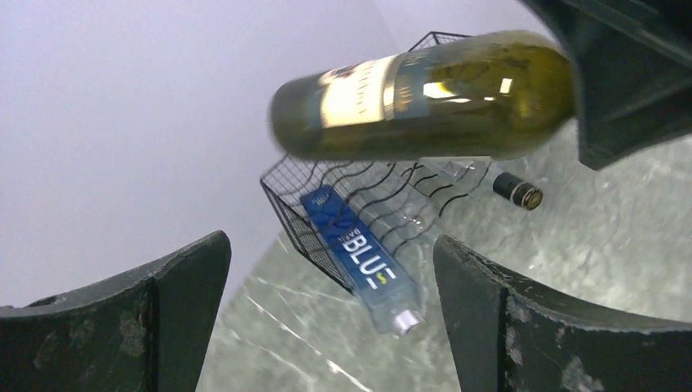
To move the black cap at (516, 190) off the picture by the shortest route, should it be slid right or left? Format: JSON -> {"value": "right"}
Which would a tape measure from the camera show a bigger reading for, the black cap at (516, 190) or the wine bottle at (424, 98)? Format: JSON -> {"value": "the black cap"}
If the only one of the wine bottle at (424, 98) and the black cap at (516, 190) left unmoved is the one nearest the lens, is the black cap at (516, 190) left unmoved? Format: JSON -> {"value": "no"}
